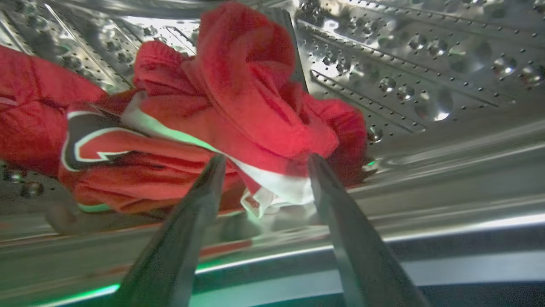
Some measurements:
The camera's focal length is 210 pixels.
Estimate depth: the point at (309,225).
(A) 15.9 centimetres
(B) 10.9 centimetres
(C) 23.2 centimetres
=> (B)
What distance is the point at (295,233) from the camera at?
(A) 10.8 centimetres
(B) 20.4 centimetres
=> (A)
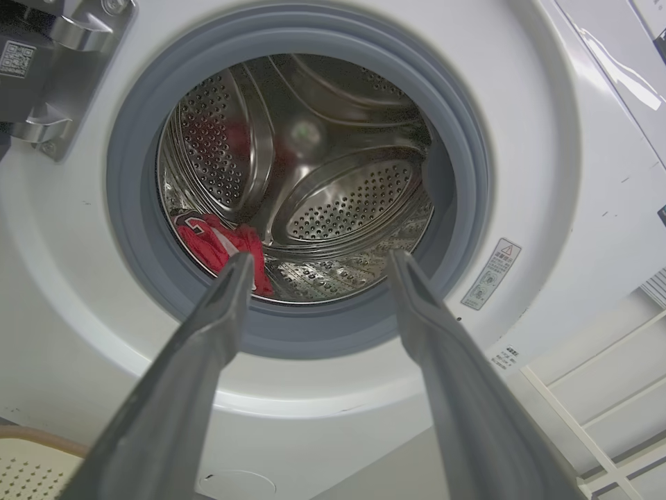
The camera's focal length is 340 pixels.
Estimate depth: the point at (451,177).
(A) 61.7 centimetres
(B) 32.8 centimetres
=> (B)
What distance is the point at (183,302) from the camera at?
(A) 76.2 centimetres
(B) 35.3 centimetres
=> (B)
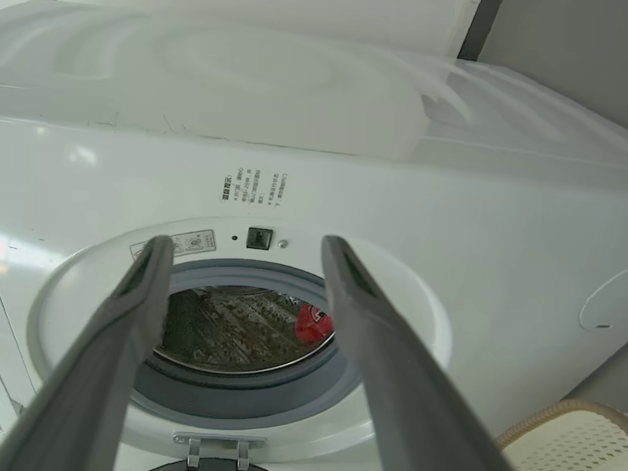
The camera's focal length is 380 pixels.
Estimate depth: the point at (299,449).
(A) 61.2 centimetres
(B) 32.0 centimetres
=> (A)
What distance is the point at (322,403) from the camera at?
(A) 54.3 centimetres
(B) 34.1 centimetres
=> (A)
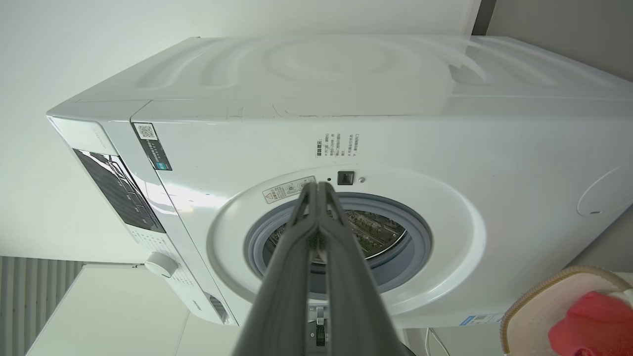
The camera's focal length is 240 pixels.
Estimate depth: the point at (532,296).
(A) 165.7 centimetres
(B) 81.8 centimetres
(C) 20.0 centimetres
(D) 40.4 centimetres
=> (D)
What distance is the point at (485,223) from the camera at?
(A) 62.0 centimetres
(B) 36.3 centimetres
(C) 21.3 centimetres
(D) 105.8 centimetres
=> (B)
